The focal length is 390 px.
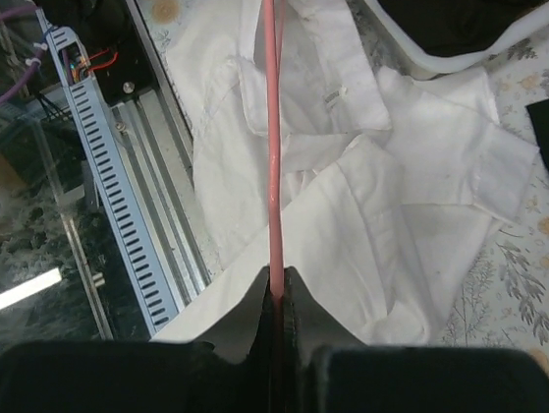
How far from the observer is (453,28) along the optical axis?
33.1 cm

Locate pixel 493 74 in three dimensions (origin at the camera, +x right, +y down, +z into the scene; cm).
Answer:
(25.4, -15.3, 44.1)

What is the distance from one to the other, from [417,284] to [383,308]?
6.4 cm

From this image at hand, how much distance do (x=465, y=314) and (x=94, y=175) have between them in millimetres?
458

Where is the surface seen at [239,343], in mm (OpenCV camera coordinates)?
(-6, 25, 69)

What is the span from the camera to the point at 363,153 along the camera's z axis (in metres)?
0.326

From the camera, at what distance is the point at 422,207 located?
42.3 centimetres

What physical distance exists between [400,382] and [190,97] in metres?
0.455

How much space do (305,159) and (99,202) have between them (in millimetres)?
263

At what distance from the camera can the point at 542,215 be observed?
40.6 cm

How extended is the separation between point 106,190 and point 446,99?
16.44 inches

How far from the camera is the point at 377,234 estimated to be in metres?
0.337

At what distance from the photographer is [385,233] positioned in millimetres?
342

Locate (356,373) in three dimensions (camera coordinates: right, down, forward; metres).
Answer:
(0.007, 0.014, 0.031)

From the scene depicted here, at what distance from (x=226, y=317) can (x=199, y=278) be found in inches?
14.25

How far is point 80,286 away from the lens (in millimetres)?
454

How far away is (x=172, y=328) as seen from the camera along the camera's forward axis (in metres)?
0.380

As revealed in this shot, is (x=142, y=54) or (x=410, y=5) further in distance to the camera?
(x=142, y=54)

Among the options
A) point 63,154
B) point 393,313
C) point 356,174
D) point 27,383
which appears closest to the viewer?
point 27,383

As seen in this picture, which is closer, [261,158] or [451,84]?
[261,158]

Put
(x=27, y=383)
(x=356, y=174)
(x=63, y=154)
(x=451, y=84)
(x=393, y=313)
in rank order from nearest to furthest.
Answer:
(x=27, y=383) < (x=356, y=174) < (x=393, y=313) < (x=451, y=84) < (x=63, y=154)

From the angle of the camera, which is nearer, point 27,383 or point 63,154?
point 27,383

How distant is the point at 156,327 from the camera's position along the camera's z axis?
43.4cm
